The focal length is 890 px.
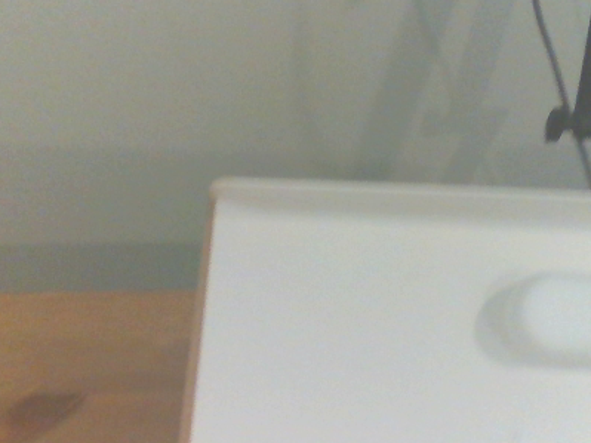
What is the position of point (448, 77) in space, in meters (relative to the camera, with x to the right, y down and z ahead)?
(0.156, -0.147, 0.915)

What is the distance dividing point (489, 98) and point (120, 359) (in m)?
0.507

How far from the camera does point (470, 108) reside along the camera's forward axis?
941mm

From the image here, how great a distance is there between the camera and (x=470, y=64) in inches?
35.55

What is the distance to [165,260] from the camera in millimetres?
1105

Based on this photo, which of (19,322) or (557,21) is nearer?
(19,322)

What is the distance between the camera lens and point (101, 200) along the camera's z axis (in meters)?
1.044

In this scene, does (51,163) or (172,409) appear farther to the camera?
(51,163)

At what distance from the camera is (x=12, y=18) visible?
88.3 centimetres

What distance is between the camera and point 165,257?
1.103 meters

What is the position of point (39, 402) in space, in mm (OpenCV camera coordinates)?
(-164, 116, 585)

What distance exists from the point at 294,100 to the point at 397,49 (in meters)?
0.121

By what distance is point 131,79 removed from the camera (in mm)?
927

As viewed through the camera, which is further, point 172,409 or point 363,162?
point 363,162

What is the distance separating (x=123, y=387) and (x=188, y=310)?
0.071 m

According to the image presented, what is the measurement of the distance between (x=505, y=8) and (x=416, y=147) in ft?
0.602

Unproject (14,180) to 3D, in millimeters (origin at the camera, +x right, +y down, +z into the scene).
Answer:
(-314, -46, 1026)

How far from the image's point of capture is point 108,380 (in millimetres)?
595

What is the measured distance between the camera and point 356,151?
0.983 metres

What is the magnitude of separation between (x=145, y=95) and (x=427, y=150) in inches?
12.03

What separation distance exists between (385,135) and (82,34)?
0.326m
